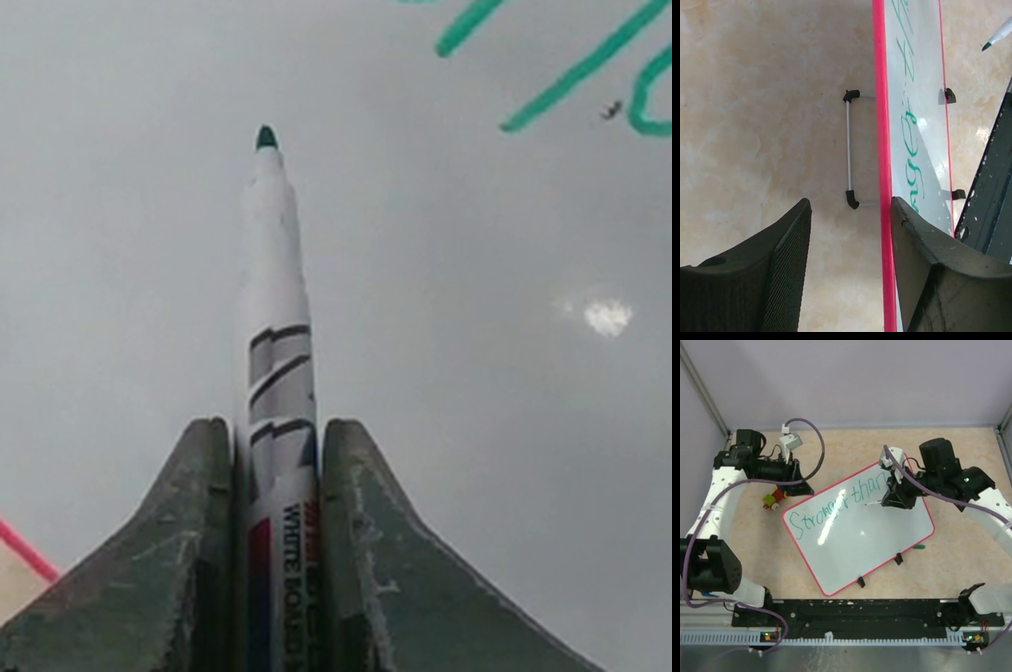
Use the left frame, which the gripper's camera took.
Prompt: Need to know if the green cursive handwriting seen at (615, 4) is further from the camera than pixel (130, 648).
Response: yes

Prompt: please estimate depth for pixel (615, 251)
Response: 217 millimetres

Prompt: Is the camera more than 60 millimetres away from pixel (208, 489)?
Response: yes

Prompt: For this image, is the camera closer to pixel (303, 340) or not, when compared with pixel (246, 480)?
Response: no

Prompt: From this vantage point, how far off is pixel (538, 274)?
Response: 227 millimetres

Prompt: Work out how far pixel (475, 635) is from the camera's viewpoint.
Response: 83 millimetres

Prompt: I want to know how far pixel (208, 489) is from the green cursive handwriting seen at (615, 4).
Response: 122 millimetres

